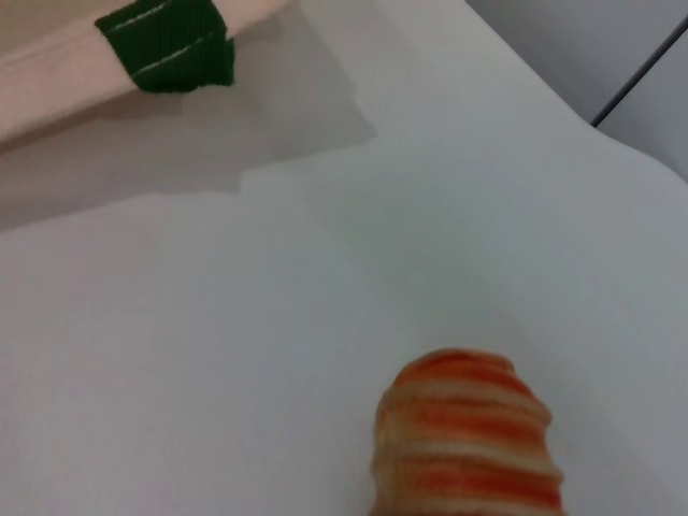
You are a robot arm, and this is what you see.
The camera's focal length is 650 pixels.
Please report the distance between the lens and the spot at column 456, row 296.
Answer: 27.2 centimeters
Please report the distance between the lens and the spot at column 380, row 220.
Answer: 28.2 centimeters
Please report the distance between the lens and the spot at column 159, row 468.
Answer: 20.8 centimeters
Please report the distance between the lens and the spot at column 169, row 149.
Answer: 27.1 centimeters
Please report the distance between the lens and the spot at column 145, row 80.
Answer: 23.5 centimeters
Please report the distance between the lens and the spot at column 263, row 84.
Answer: 30.3 centimeters
